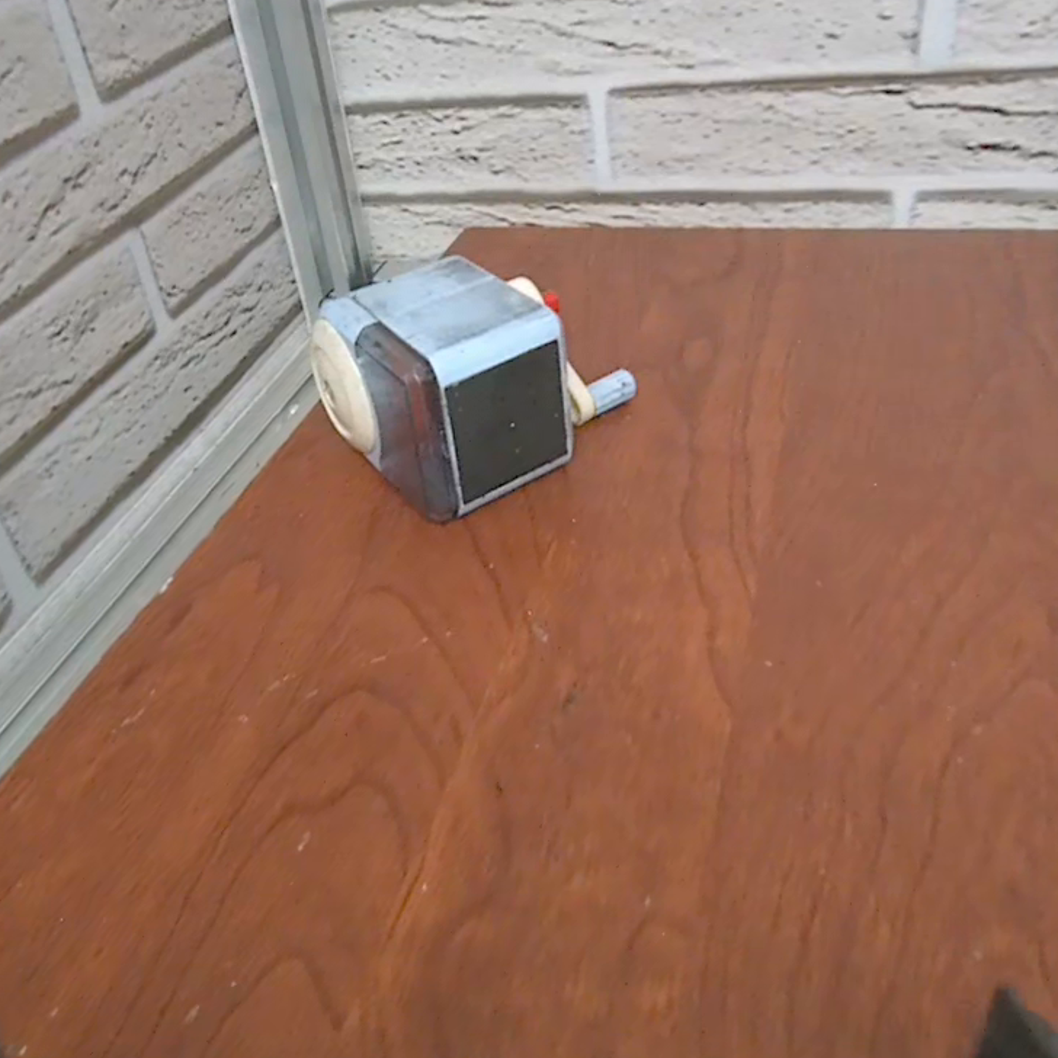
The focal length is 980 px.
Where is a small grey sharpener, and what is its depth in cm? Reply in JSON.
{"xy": [452, 394], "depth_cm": 30.3}
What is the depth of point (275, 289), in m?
0.53
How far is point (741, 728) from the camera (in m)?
0.25
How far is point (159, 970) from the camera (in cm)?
21.9
